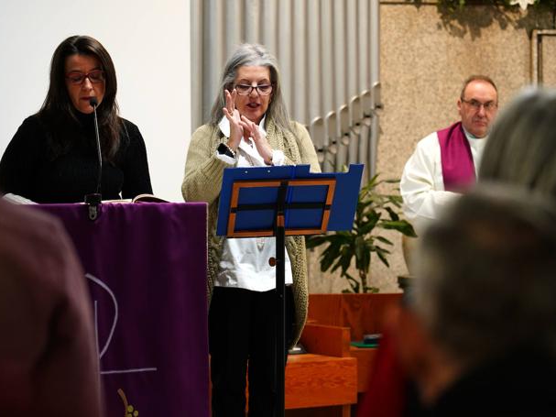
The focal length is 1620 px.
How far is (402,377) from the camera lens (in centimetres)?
175

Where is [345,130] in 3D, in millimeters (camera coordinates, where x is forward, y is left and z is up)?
(9184, -384, 441)

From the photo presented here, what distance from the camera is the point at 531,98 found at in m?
1.73

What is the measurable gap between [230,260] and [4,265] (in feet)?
13.6

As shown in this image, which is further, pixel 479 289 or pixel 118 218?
pixel 118 218

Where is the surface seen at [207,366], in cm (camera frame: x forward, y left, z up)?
(462, 20, -45)

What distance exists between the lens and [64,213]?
177 inches

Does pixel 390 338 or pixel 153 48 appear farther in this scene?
pixel 153 48

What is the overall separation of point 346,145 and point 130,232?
4.73m

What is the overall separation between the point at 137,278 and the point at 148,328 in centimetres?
14

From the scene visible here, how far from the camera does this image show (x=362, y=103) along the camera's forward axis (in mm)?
9309

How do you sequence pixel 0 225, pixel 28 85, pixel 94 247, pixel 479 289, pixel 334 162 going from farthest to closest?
pixel 334 162
pixel 28 85
pixel 94 247
pixel 0 225
pixel 479 289

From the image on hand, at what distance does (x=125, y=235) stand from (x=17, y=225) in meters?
3.02

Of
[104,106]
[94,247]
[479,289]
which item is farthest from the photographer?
[104,106]

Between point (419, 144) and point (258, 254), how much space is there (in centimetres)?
208

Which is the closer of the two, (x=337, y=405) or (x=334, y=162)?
(x=337, y=405)

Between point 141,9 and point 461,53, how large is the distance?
297 centimetres

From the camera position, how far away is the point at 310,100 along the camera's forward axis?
29.6 ft

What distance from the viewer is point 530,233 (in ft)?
4.04

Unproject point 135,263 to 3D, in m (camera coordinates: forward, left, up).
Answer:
(4.55, 0.40, -0.15)

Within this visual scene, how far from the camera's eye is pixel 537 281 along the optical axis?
1219 mm

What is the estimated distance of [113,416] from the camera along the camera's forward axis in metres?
4.45

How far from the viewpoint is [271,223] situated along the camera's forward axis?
213 inches
